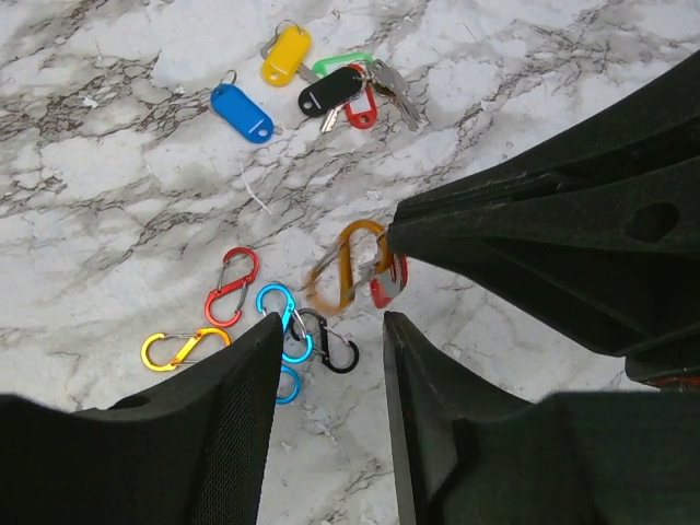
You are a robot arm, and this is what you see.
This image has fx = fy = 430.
**Question:** If the photo were cut along a vertical line running between the orange clip seen at x=193, y=338 and the black tag seen at x=343, y=84, which piece would hold the orange clip seen at x=193, y=338, the right or left one?
**Answer:** left

**Question:** Which way should the wrist shift in the image, left or right, to go from hovering above the black tag seen at x=343, y=84 to hovering above the orange clip seen at x=193, y=338?
**Answer:** left

